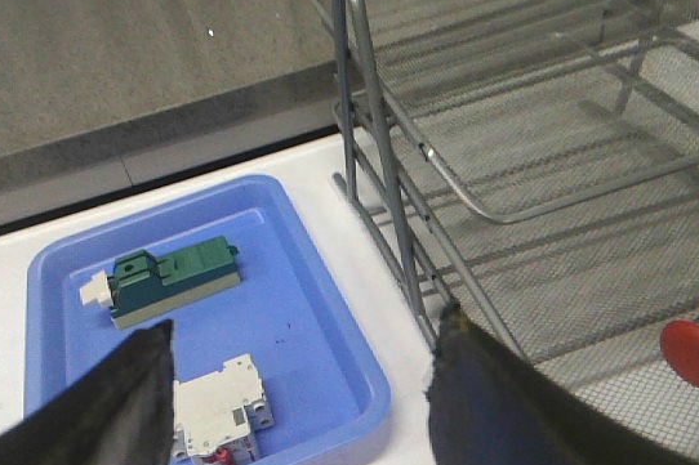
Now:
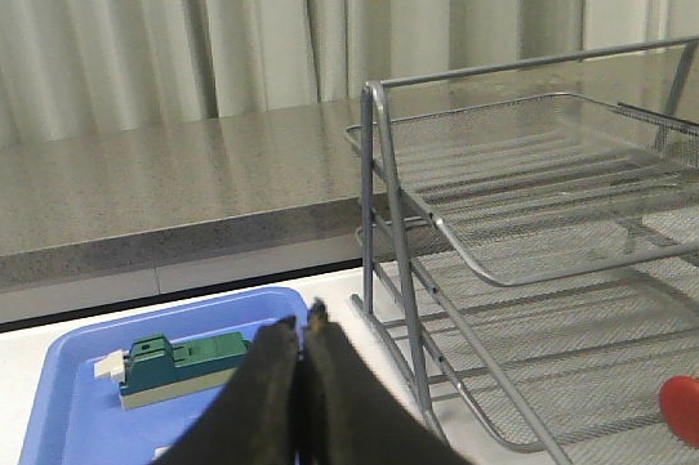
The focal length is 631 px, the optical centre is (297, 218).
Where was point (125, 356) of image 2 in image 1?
[109, 277]
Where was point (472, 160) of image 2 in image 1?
[459, 23]
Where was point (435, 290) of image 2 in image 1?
[427, 217]
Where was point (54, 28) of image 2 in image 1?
out of view
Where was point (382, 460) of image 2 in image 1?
on the gripper
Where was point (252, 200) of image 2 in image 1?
[215, 72]
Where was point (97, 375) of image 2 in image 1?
[84, 302]
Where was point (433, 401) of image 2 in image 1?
[424, 294]
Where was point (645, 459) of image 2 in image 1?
[632, 345]
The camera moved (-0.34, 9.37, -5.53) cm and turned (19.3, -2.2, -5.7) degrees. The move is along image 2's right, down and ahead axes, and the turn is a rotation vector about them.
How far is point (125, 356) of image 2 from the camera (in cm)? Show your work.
Same point in image 1: (109, 277)
Lens distortion: small
With the camera's turn undone = (109, 277) rotated by (-19.3, 2.2, 5.7) degrees = (103, 485)
Shift in y = 485 - 356 = 129 px
Pixels from centre = 485 - 218 = 267 px
Depth = (focal length * move down - pixels from centre * move ahead) / shift = (631 * 9.37 - 267 * (-5.53)) / 129 = (5912.47 - (-1476.51)) / 129 = 7388.98 / 129 = 57.3 cm
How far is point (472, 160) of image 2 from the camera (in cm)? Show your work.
Same point in image 1: (459, 23)
Lens distortion: small
With the camera's turn undone = (459, 23) rotated by (-19.3, 2.2, 5.7) degrees = (486, 258)
Shift in y = 258 - 160 = 98 px
Pixels from centre = 258 - 218 = 40 px
Depth = (focal length * move down - pixels from centre * move ahead) / shift = (631 * 9.37 - 40 * (-5.53)) / 98 = (5912.47 - (-221.2)) / 98 = 6133.67 / 98 = 62.6 cm
